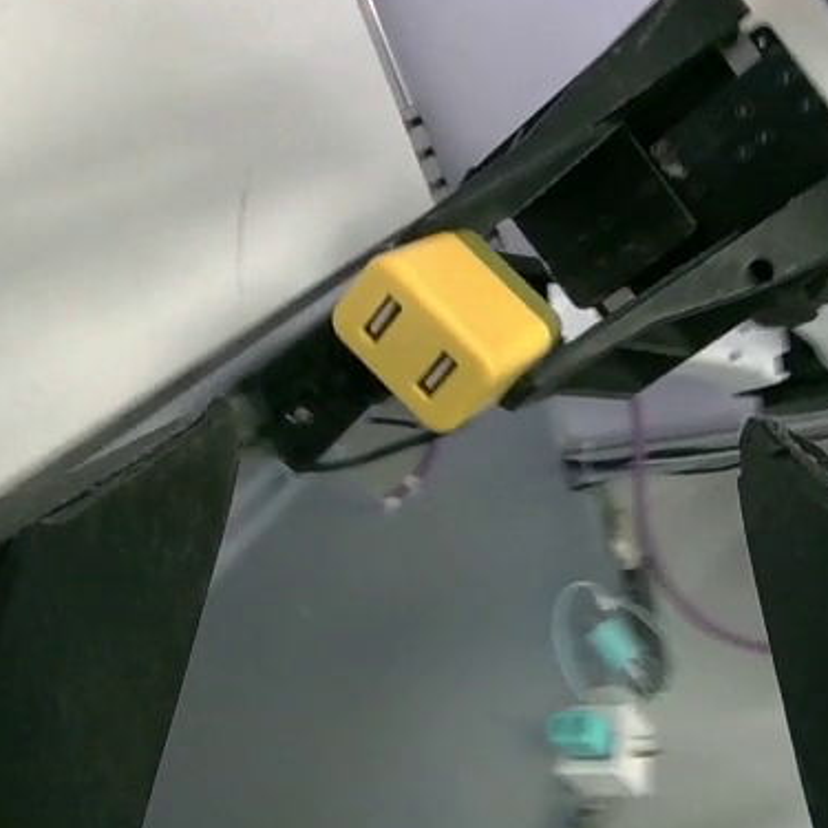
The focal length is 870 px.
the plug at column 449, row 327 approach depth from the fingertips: 4 cm
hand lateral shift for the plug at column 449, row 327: 1 cm to the left
